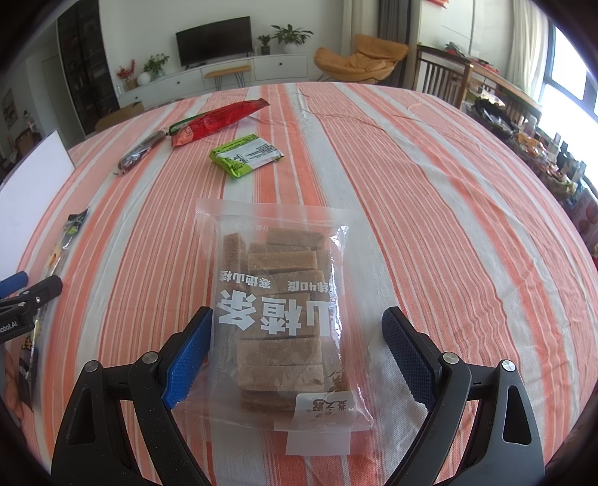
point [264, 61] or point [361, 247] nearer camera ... point [361, 247]
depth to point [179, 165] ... 8.6 inches
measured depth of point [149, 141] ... 9.6 inches
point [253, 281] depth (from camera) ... 4.1 inches
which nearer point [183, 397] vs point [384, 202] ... point [183, 397]
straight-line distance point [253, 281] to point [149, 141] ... 11.1 inches
